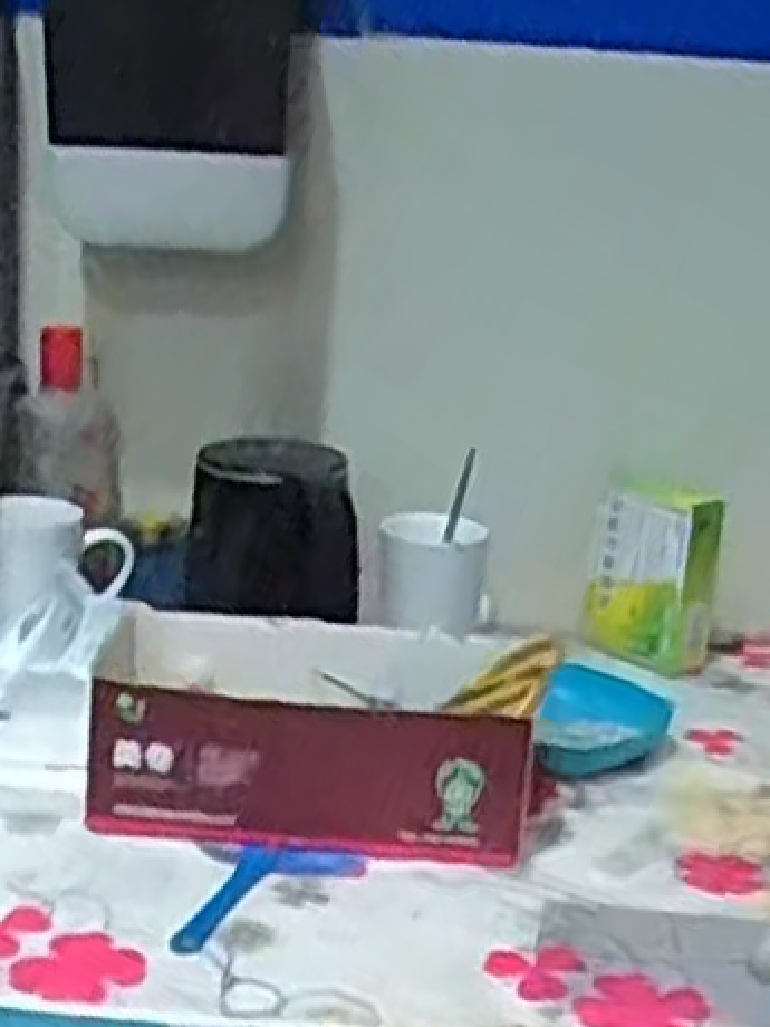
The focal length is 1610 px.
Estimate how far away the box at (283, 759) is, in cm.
93.4
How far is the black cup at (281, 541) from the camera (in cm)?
115.5
